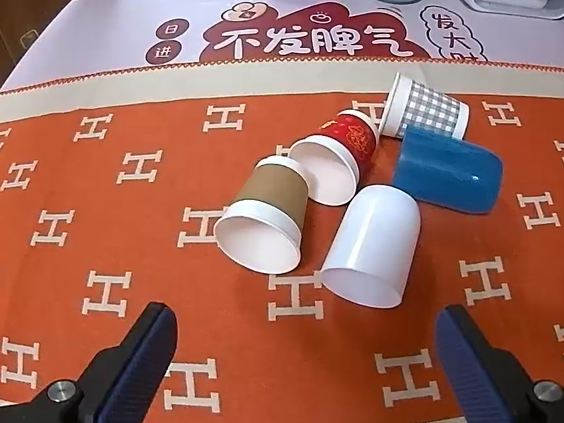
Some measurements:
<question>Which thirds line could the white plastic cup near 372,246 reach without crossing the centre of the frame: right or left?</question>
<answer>Right</answer>
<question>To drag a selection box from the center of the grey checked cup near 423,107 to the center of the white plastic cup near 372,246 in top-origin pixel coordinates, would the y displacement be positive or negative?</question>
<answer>Positive</answer>
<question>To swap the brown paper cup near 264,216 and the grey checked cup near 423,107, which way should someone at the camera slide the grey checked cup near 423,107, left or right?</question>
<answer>Left</answer>
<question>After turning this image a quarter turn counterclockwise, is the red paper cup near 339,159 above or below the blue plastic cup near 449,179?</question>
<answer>Below</answer>
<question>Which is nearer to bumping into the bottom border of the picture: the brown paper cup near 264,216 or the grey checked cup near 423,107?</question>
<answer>The brown paper cup</answer>
